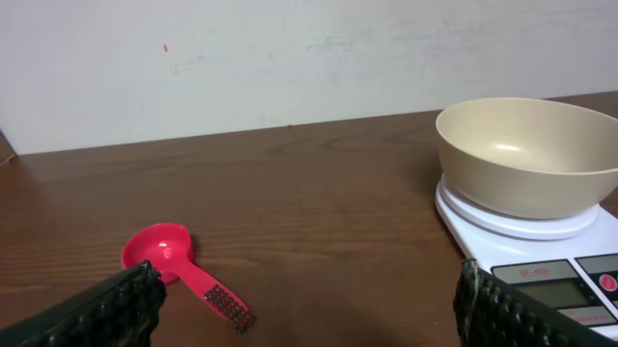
Compared with the right side of the image, does the left side show more or less of the red scoop near (159, 245)?
Answer: more
Gripper shoves the red scoop near (159, 245) sideways, camera view: which way does it go, left or right?
Answer: left
If you cut the photo in half but wanted to keep the part of the scale near (550, 255), which half would you throw away, left or right?
Answer: left
